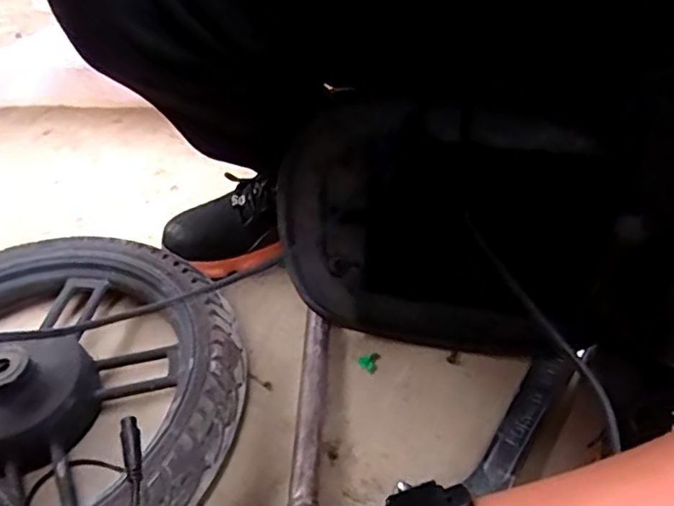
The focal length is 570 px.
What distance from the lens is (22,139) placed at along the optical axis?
0.914 meters

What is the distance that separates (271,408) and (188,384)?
84 millimetres

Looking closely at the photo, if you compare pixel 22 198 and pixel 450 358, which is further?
pixel 22 198

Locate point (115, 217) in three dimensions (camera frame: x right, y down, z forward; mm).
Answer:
(-292, -46, 754)

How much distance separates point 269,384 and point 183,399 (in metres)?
0.098

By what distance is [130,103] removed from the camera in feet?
3.181

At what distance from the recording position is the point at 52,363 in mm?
501

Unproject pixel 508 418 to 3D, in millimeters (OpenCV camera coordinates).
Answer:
(147, 141, 489)

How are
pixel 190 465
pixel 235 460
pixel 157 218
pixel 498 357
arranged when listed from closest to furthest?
1. pixel 190 465
2. pixel 235 460
3. pixel 498 357
4. pixel 157 218

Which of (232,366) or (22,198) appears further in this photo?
(22,198)

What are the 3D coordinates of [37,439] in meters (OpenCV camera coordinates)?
(-0.246, 0.153, 0.469)

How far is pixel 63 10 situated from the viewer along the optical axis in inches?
11.43

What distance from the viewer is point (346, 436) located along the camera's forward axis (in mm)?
502

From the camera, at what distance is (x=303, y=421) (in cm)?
48.9

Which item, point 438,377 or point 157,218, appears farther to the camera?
point 157,218

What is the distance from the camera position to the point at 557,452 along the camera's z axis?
470 mm

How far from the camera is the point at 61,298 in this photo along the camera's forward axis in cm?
59.6

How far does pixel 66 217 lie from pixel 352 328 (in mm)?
428

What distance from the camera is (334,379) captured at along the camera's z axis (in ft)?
1.774

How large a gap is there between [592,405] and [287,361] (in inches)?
10.89

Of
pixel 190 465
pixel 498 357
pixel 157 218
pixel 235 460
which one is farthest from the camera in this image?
pixel 157 218

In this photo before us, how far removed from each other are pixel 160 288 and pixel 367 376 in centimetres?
22.6

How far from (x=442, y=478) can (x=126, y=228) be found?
1.651 ft
